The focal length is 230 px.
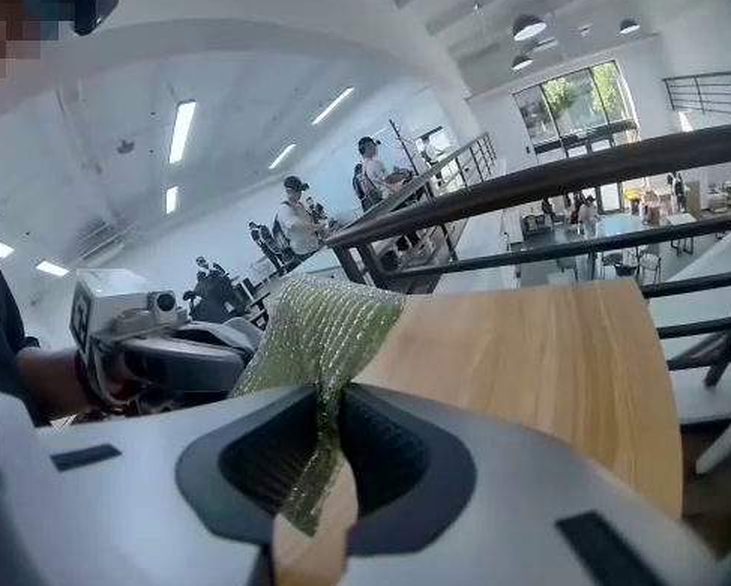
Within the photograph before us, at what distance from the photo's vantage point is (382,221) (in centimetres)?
85.4

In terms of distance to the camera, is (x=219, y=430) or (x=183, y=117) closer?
(x=219, y=430)

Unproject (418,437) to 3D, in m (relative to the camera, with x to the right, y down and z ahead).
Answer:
(0.019, 0.050, 0.073)

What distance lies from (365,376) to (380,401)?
0.55 metres

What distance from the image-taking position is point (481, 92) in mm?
4360

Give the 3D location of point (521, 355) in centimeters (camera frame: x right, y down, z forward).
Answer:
(33.4, 13.4, 44.4)

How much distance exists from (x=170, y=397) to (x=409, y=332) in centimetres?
62.8

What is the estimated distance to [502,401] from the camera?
1.266 feet

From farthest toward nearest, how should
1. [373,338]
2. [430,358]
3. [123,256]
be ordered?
[123,256], [430,358], [373,338]

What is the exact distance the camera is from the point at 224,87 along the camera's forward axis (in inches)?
79.90

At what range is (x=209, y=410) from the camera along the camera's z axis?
0.217ft

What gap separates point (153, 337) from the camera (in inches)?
5.31

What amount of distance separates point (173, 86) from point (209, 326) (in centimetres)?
347.5

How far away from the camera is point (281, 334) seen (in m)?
0.12

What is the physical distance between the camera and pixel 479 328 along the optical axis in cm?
57.0

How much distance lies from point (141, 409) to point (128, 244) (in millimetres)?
5828

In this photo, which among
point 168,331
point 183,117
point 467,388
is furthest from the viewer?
point 183,117

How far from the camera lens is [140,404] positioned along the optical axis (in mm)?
122

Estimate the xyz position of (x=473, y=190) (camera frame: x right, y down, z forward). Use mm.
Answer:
(322, -292, 607)

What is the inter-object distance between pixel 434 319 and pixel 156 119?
3891 mm

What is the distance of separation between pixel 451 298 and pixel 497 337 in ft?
0.78

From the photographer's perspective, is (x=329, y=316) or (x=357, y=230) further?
(x=357, y=230)

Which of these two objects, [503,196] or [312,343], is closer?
[312,343]
